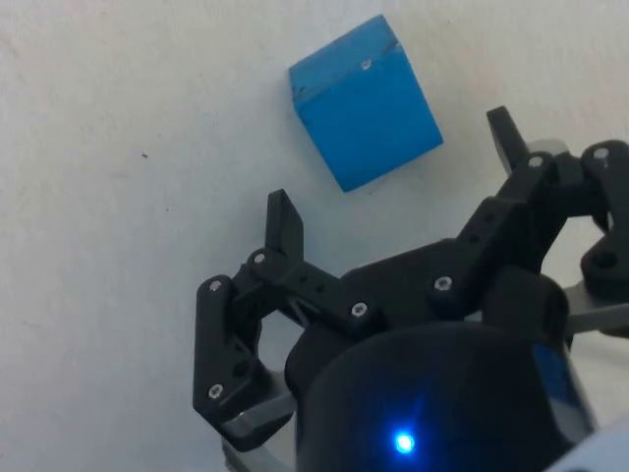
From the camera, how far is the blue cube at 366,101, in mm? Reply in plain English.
Estimated at 248 millimetres.
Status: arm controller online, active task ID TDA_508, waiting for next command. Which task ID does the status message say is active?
The active task ID is TDA_508.
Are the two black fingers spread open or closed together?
Spread open
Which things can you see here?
Blue cube, black robotic gripper, whitish surface
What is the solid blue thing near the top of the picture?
A cube-shaped block
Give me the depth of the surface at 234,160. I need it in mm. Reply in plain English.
Looks like 313 millimetres.
